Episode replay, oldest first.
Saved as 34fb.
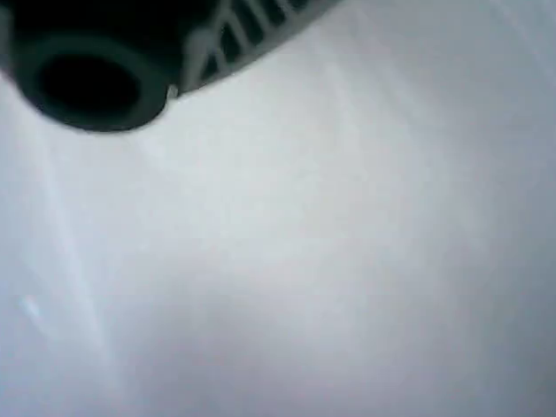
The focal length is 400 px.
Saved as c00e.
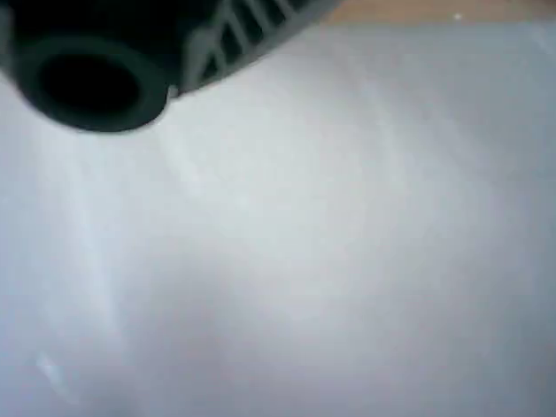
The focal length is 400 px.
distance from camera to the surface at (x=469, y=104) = 16cm
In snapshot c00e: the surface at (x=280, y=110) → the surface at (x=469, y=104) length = 7cm
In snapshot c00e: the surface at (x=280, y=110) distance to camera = 16cm
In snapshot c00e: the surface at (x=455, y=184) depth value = 18cm
